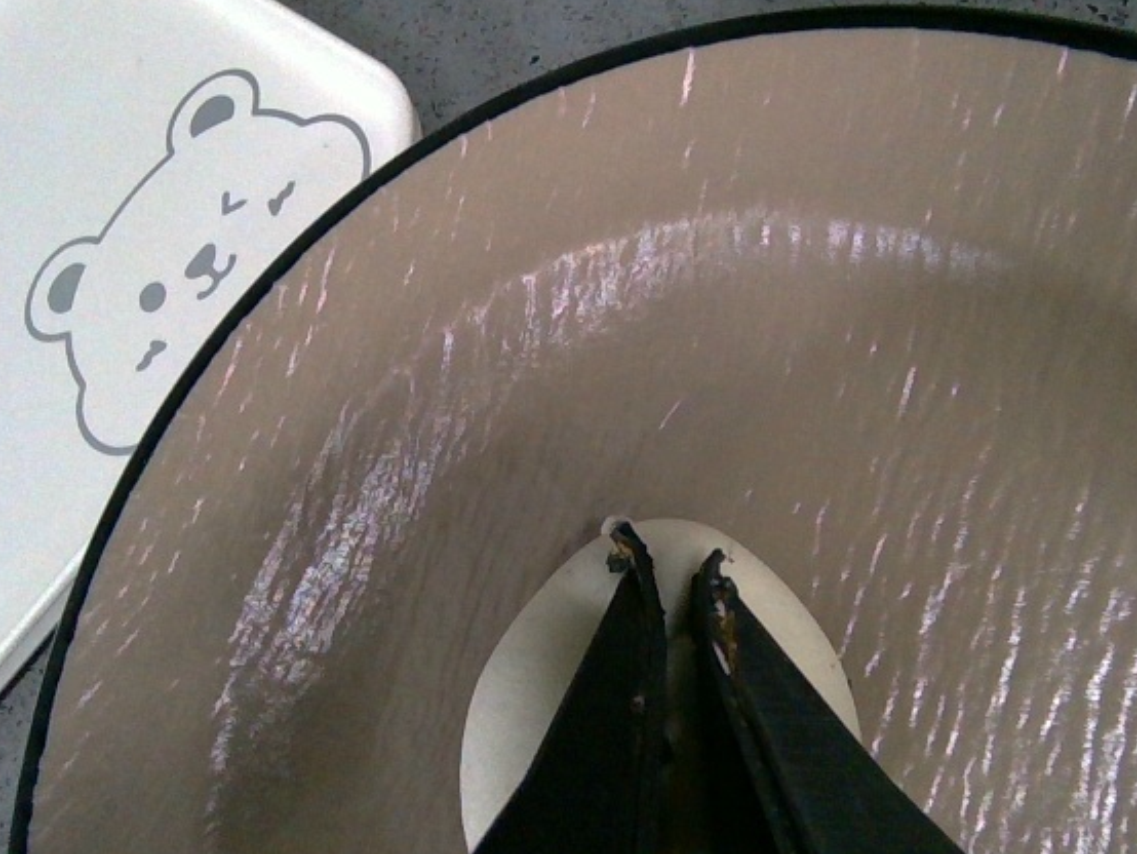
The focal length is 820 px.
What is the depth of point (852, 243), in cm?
12.8
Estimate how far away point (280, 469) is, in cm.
14.8
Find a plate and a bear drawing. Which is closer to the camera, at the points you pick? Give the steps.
Plate: at (871, 292), depth ≈ 12.8 cm
Bear drawing: at (132, 294), depth ≈ 24.5 cm
Comparison: 12.8 < 24.5
Closer: plate
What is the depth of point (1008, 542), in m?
0.114
